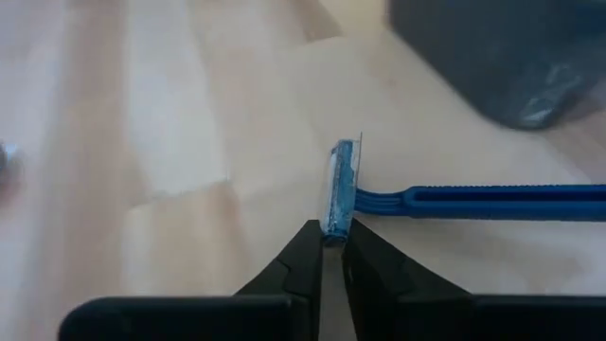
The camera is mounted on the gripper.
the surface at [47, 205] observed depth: 13 cm
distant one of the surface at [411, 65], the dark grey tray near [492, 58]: the surface at [411, 65]
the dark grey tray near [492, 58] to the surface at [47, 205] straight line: 20 cm
